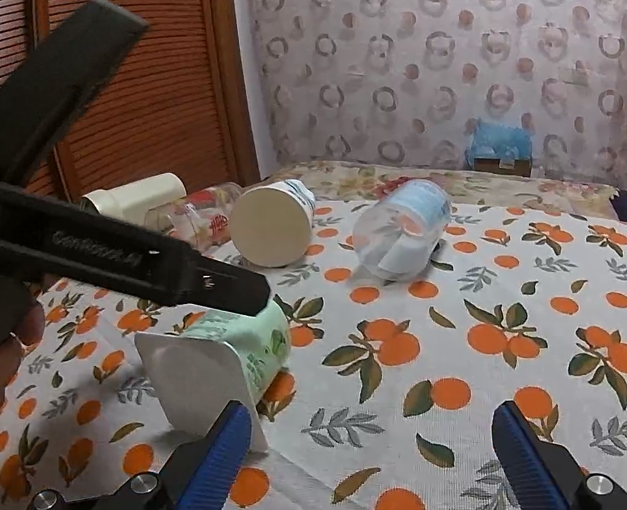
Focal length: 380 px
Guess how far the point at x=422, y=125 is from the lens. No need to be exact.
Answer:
Around 201 cm.
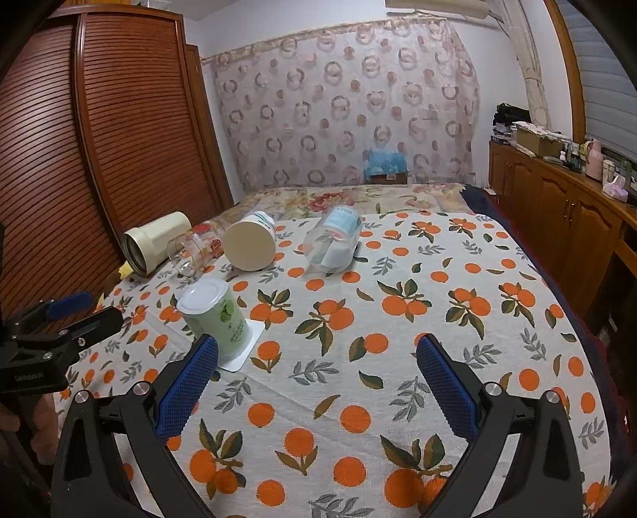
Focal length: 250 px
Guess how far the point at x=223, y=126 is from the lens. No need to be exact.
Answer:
Around 196 cm.
